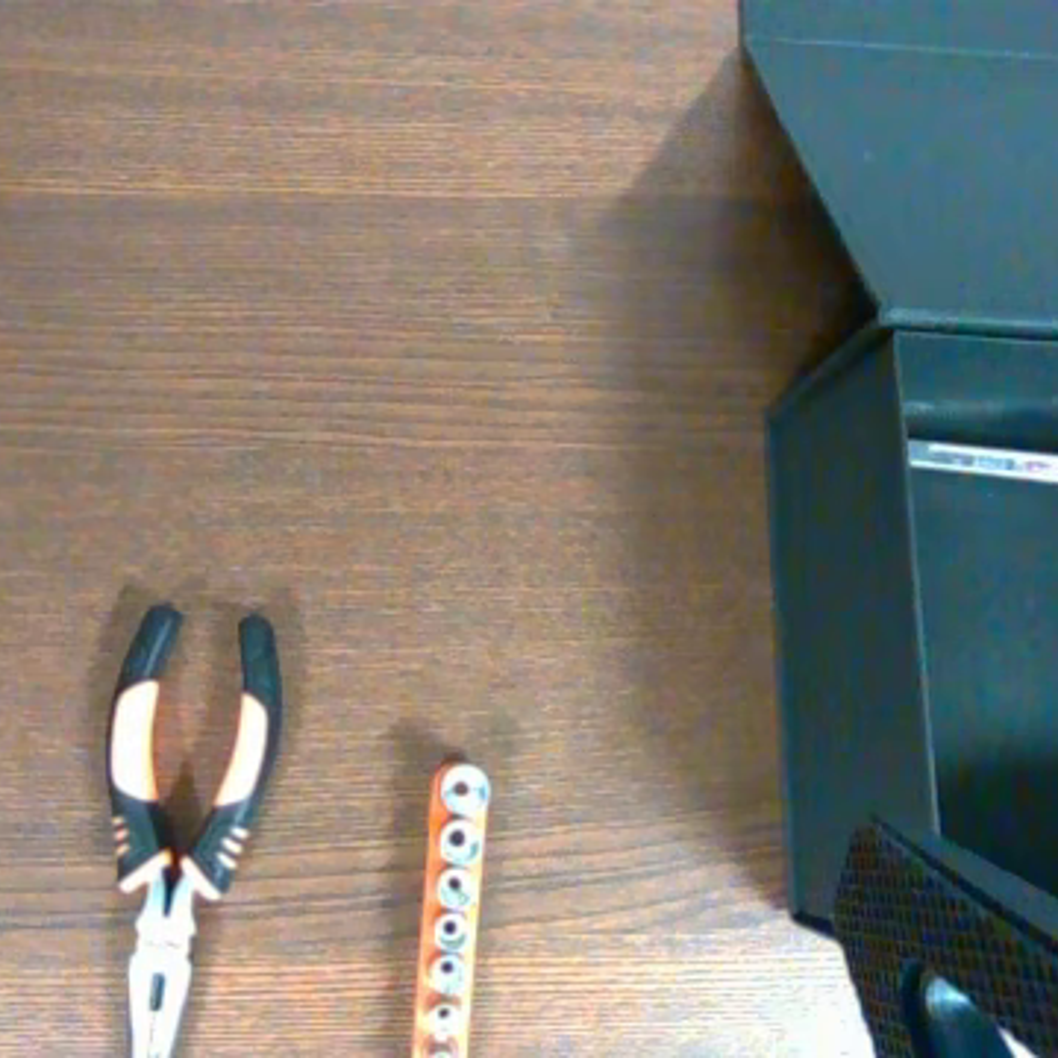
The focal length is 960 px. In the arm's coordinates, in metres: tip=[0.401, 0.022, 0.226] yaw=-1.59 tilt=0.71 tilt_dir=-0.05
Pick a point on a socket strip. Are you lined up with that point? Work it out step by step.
Socket strip: pixel (462, 789)
Where the gripper would land if lowered vertically: (373, 801)
Error right in the image ≈ 0.029 m
Error up in the image ≈ 0.005 m
Image right, in the arm's axes = (cos(yaw), sin(yaw)) = (cos(-1.59), sin(-1.59)) = (-0.019, -1.000)
Image up, in the arm's axes = (-sin(yaw), cos(yaw)) = (1.000, -0.019)
Move = error right × image right + error up × image up = 0.029 × (-0.019, -1.000) + 0.005 × (1.000, -0.019) = (0.004, -0.029) m
New position = tip + move = (0.401, 0.022) + (0.004, -0.029) = (0.405, -0.007) m
Length of the move = √(0.004² + (-0.029)²) = 0.029 m
Lined up (within 0.02 m)? 0.029 ≥ 0.02, so no
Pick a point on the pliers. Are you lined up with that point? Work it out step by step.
Pliers: pixel (180, 877)
Where the gripper would land if lowered vertically: (373, 801)
Error right in the image ≈ -0.061 m
Error up in the image ≈ -0.023 m
Image right, in the arm's axes = (cos(yaw), sin(yaw)) = (cos(-1.59), sin(-1.59)) = (-0.019, -1.000)
Image up, in the arm's axes = (-sin(yaw), cos(yaw)) = (1.000, -0.019)
Move = error right × image right + error up × image up = -0.061 × (-0.019, -1.000) + (-0.023) × (1.000, -0.019) = (-0.022, 0.061) m
New position = tip + move = (0.401, 0.022) + (-0.022, 0.061) = (0.379, 0.083) m
Length of the move = √((-0.022)² + 0.061²) = 0.065 m
Lined up (within 0.02 m)? 0.065 ≥ 0.02, so no
